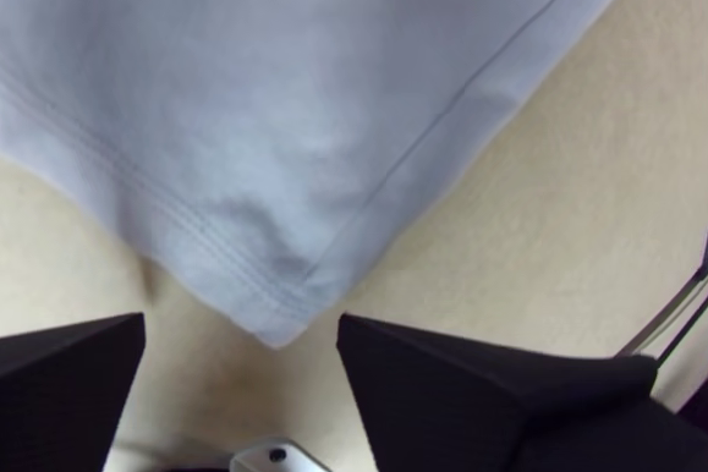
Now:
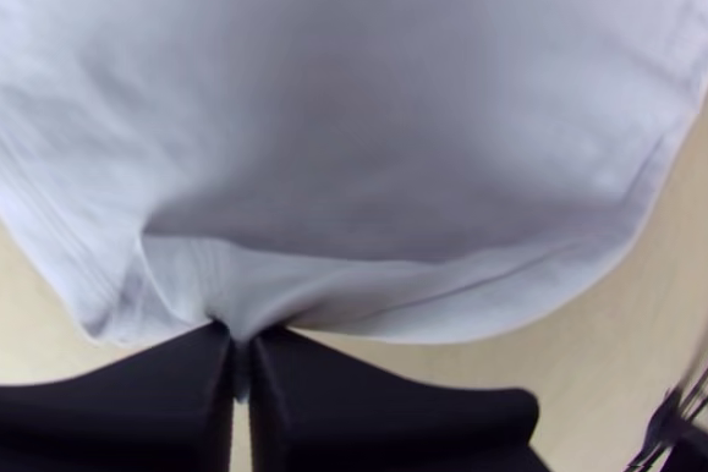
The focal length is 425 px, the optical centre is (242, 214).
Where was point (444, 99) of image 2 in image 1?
out of view
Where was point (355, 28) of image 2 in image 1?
out of view
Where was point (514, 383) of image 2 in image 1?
[555, 108]
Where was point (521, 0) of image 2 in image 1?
out of view
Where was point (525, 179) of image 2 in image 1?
out of view
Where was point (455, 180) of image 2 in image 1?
out of view
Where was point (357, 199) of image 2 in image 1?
out of view
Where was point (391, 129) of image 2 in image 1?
out of view
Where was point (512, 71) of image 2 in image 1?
out of view
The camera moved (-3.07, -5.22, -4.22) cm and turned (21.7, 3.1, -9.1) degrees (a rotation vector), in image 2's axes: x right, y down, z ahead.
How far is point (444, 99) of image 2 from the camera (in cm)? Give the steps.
Same point in image 1: out of view, so can't triangulate
Depth by eye ≈ 12.8 cm
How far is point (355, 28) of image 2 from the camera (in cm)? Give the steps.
Same point in image 1: out of view, so can't triangulate
Depth by eye ≈ 12.4 cm
